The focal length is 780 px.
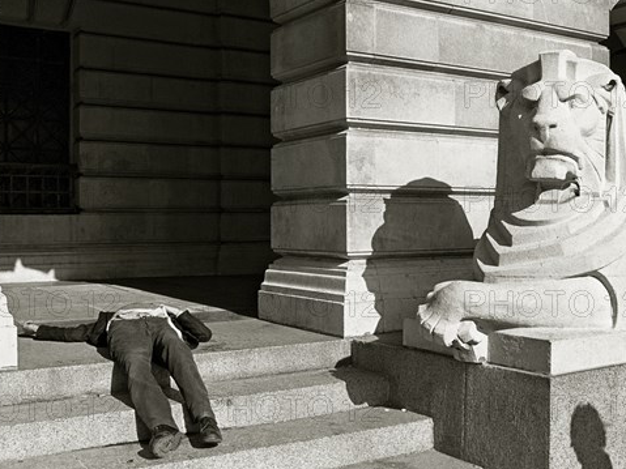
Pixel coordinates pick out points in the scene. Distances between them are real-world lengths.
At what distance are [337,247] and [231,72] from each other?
24.4ft

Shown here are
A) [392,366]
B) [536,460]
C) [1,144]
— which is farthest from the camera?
[1,144]

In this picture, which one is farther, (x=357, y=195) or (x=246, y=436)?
(x=357, y=195)

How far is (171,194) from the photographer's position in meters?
13.5

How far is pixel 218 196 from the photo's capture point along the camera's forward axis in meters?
13.9

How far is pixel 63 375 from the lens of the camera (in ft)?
18.5

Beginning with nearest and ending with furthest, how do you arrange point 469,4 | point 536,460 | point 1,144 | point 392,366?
point 536,460 < point 392,366 < point 469,4 < point 1,144

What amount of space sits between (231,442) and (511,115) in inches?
124

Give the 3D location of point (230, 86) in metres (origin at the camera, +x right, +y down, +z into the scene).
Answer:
(-1.46, -2.63, 14.00)

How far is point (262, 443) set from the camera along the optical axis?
5.30 metres

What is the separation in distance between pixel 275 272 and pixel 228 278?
15.4 feet

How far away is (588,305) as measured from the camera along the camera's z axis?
552 cm

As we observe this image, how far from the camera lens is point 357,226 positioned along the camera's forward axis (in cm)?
730

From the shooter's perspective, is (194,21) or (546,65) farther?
(194,21)

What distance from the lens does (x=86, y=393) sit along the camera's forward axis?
5712mm

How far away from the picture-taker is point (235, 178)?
45.9 ft

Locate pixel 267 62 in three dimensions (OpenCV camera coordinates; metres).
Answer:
(-0.83, -3.14, 14.28)

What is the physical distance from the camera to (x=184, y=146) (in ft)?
44.8

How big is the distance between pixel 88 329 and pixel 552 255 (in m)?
3.78

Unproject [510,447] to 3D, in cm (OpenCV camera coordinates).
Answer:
(135, 146, 534)

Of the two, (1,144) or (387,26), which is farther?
(1,144)

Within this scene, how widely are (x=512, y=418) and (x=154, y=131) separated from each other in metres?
9.54

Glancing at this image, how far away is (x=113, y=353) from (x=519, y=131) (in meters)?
3.44
